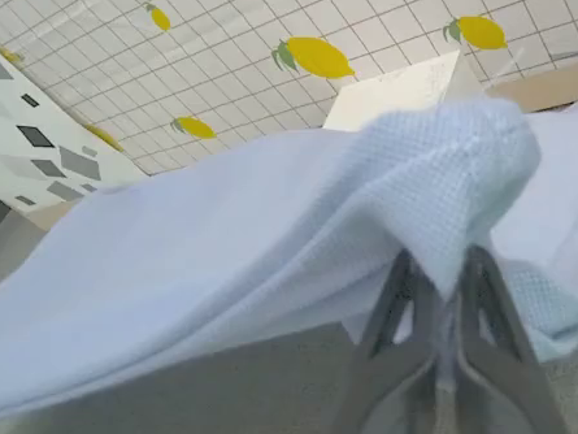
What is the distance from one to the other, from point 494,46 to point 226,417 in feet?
2.255

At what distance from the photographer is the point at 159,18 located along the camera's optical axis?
1.051 m

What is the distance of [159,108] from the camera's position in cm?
123.8

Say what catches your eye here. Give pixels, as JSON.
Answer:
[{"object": "garment", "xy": [178, 260]}, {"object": "white box", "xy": [391, 96]}]

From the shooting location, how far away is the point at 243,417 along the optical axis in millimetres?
310

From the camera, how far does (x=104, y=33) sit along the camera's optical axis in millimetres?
1125

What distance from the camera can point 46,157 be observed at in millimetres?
1533

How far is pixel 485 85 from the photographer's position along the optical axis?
2.941 ft

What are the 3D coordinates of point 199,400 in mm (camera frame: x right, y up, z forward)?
(-43, -93, 340)

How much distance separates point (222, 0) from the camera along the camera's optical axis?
0.968 meters

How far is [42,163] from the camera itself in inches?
61.45

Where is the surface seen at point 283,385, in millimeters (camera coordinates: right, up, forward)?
(-1, -78, 307)
